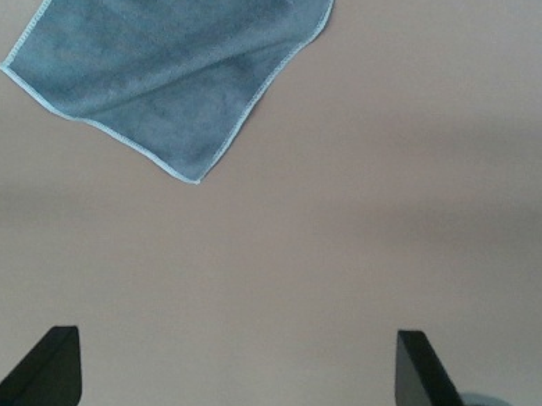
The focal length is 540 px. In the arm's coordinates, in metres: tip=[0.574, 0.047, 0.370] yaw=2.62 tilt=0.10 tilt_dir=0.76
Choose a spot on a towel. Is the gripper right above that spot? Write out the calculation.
Towel: pixel (166, 34)
Spot straight below the gripper: (275, 124)
Offset right in the picture ~ -0.101 m
Offset up in the picture ~ 0.088 m
Picture right, in the arm's axes = (cos(yaw), sin(yaw)) = (cos(2.62), sin(2.62)) = (-0.867, 0.498)
Picture up, in the arm's axes = (-sin(yaw), cos(yaw)) = (-0.498, -0.867)
Move = offset right * picture right + offset up * picture up = -0.101 * (-0.867, 0.498) + 0.088 * (-0.498, -0.867) = (0.044, -0.127) m
Target = tip + move = (0.574, 0.047) + (0.044, -0.127) = (0.618, -0.080) m
Distance to move = sqrt(0.044**2 + (-0.127)**2) = 0.134 m
Lined up (within 0.02 m)? 0.134 >= 0.02, so no
